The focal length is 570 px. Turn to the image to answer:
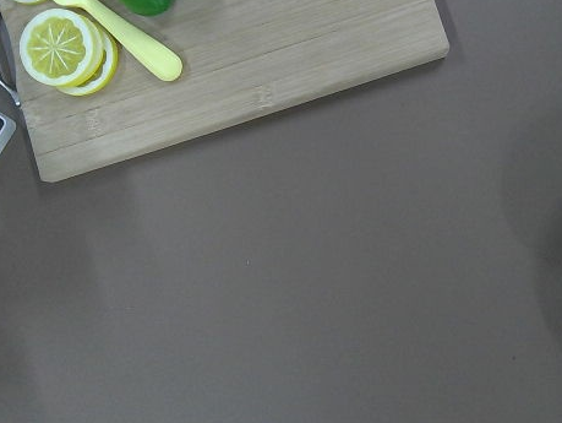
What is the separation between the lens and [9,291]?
0.468 m

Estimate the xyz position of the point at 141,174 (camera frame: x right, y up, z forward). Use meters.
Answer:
(-0.110, 0.029, 0.456)

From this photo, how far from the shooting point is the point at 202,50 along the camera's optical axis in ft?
1.422

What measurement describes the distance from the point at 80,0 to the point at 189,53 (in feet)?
0.295

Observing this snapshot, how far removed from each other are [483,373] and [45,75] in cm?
39.3

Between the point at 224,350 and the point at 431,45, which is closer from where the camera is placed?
the point at 431,45

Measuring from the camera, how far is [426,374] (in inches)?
16.64

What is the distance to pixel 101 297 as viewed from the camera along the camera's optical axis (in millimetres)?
458

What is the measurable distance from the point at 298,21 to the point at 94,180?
0.203 metres

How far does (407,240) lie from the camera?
42.7cm

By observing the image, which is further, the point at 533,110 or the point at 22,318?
the point at 22,318

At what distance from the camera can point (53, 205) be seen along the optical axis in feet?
1.526

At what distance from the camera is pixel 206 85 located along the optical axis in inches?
17.03

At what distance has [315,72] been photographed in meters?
0.422

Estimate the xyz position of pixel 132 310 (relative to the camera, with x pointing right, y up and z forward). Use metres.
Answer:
(-0.115, -0.077, 0.454)

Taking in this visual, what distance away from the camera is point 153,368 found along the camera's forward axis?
451 millimetres

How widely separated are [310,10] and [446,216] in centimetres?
18.6

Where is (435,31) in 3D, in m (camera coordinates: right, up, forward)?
(0.114, 0.134, 0.411)

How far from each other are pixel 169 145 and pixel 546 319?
314 mm

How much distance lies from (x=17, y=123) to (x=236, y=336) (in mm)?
245
